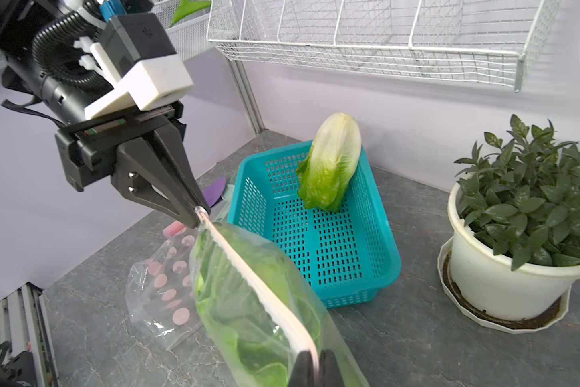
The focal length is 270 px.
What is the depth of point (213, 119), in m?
0.818
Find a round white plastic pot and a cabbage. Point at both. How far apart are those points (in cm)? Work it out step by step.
Round white plastic pot: at (514, 294), depth ≈ 31.9 cm
Cabbage: at (327, 169), depth ≈ 50.3 cm
Gap in the image plane ≈ 26.9 cm
Depth gap = 50.3 - 31.9 = 18.4 cm
Total distance = √(gap in the image plane² + depth gap²) = √(26.9² + 18.4²) = 32.6 cm
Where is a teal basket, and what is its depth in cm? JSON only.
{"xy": [340, 248], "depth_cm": 51.7}
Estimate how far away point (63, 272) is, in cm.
68.9
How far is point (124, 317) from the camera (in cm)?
52.5
